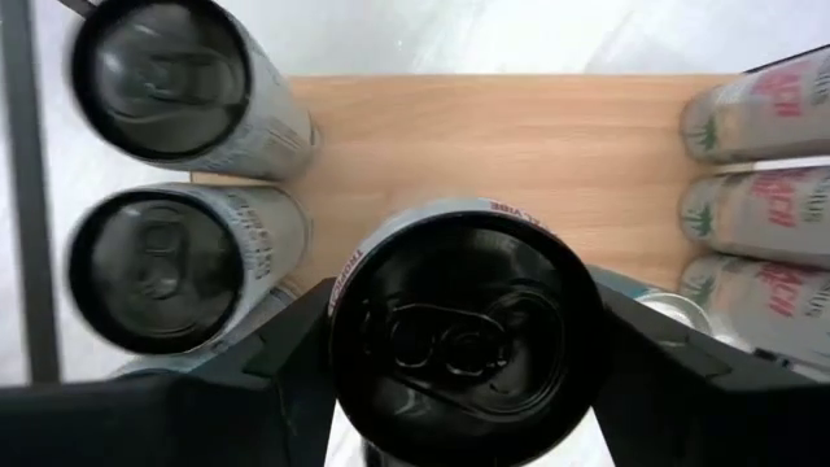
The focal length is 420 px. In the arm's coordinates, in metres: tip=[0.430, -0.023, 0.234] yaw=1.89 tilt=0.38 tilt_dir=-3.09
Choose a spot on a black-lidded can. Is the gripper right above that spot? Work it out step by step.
Black-lidded can: pixel (468, 354)
Where the gripper would land: (455, 306)
Error right in the picture ~ -0.002 m
Error up in the picture ~ -0.006 m
Picture right, in the arm's axes = (cos(yaw), sin(yaw)) = (cos(1.89), sin(1.89)) = (-0.314, 0.949)
Picture up, in the arm's axes = (-sin(yaw), cos(yaw)) = (-0.949, -0.314)
Move = error right * picture right + error up * picture up = -0.002 * (-0.314, 0.949) + (-0.006) * (-0.949, -0.314) = (0.006, 0.000) m
Goal = tip + move = (0.430, -0.023) + (0.006, 0.000) = (0.436, -0.023) m
Distance to move = sqrt(0.006**2 + 0.000**2) = 0.006 m
Lined up (within 0.02 m)? 0.006 < 0.02, so yes
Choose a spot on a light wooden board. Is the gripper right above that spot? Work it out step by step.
Light wooden board: pixel (558, 144)
Where the gripper would land: (455, 306)
Error right in the picture ~ 0.110 m
Error up in the picture ~ 0.084 m
Picture right, in the arm's axes = (cos(yaw), sin(yaw)) = (cos(1.89), sin(1.89)) = (-0.314, 0.949)
Picture up, in the arm's axes = (-sin(yaw), cos(yaw)) = (-0.949, -0.314)
Move = error right * picture right + error up * picture up = 0.110 * (-0.314, 0.949) + 0.084 * (-0.949, -0.314) = (-0.114, 0.078) m
Goal = tip + move = (0.430, -0.023) + (-0.114, 0.078) = (0.316, 0.055) m
Distance to move = sqrt((-0.114)**2 + 0.078**2) = 0.138 m
Lined up (within 0.02 m)? 0.138 >= 0.02, so no
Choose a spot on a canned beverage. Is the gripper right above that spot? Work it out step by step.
Canned beverage: pixel (186, 248)
Where the gripper would land: (455, 306)
Error right in the picture ~ -0.078 m
Error up in the picture ~ 0.014 m
Picture right, in the arm's axes = (cos(yaw), sin(yaw)) = (cos(1.89), sin(1.89)) = (-0.314, 0.949)
Picture up, in the arm's axes = (-sin(yaw), cos(yaw)) = (-0.949, -0.314)
Move = error right * picture right + error up * picture up = -0.078 * (-0.314, 0.949) + 0.014 * (-0.949, -0.314) = (0.011, -0.078) m
Goal = tip + move = (0.430, -0.023) + (0.011, -0.078) = (0.441, -0.101) m
Distance to move = sqrt(0.011**2 + (-0.078)**2) = 0.079 m
Lined up (within 0.02 m)? 0.079 >= 0.02, so no
